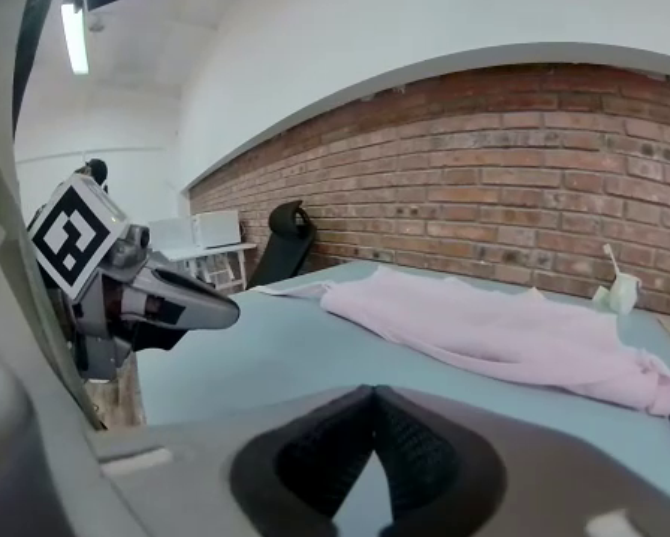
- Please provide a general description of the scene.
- A pale pink piece of fabric lies spread across a light blue-green tabletop, with a dark gripper in the foreground and another gripper bearing a black-and-white square marker on the left. Behind the table are a brick wall, a dark chair-like object and a white table holding a white box-shaped object.
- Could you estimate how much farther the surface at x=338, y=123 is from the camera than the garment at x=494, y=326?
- 61.4 cm
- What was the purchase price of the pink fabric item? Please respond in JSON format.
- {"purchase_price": null, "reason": "The price of the pink fabric item cannot be determined from the photo."}
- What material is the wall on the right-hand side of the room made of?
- The wall on the right-hand side is made of reddish-brown brick, with a plain white section above it.
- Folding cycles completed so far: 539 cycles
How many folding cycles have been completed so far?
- A total of 539 folding cycles have been completed so far.
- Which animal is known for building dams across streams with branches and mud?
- The beaver is known for building dams across streams with branches and mud.
